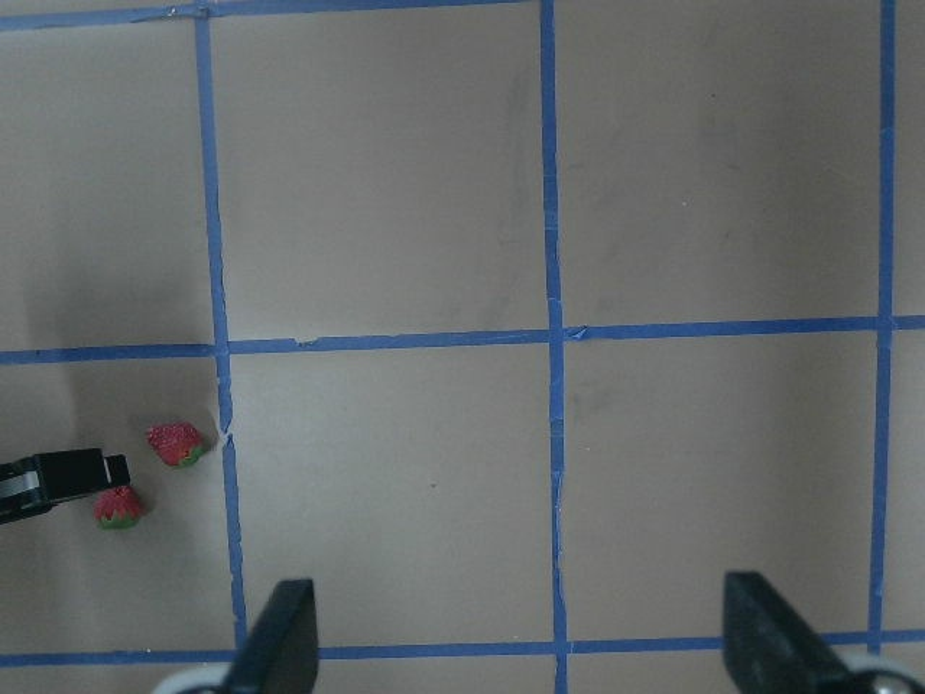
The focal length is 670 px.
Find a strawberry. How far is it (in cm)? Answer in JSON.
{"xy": [178, 444], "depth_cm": 46.9}
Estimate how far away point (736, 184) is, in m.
0.47
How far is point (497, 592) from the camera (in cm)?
50.6
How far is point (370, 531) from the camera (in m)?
0.50
